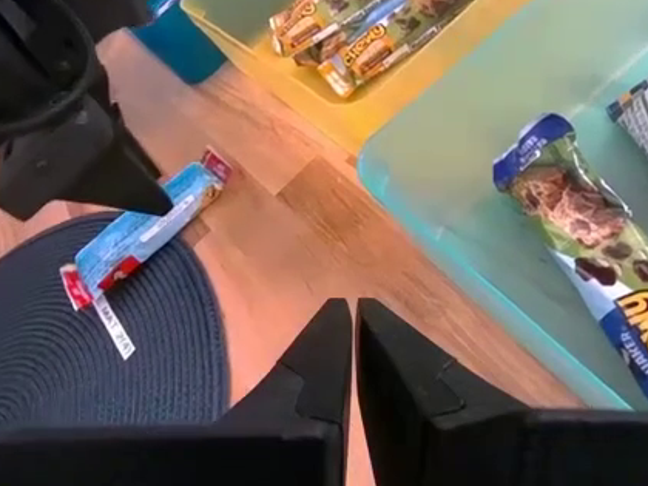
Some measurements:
Along the viewing direction, how far away is point (469,335)?
Somewhere near 21.1 cm.
Checking: how far is point (135,40) from my camera right now?
I'd say 57.0 cm.
how far is it point (170,295) to point (506,125)
Just about 21.2 cm.
What's the depth of point (48,347) in this frame?
33.1 cm, roughly.
How much is the distance from point (135,40) to point (48,347)?
approx 39.2 cm
